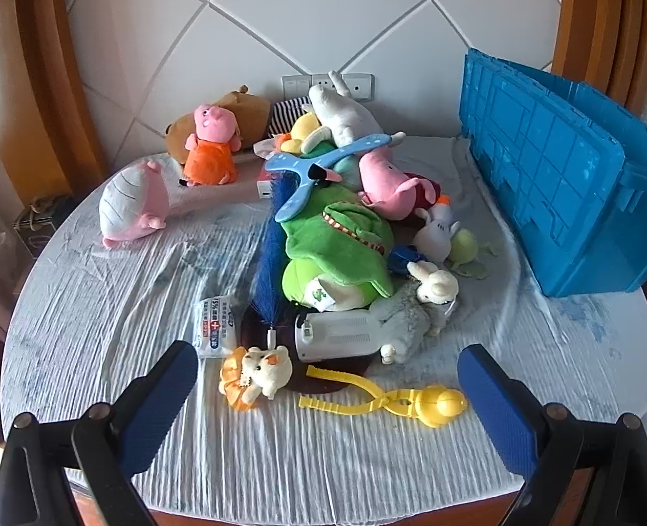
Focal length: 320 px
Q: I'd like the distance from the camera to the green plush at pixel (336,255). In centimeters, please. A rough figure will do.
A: roughly 37 cm
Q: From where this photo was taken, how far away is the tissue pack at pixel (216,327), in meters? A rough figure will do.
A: roughly 0.40 m
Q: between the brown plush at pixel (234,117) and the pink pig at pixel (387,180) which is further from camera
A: the brown plush
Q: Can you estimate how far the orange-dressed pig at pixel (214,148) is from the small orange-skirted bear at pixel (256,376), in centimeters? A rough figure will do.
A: roughly 53 cm
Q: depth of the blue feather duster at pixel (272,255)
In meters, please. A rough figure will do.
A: roughly 0.46 m
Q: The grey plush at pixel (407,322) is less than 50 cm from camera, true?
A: yep
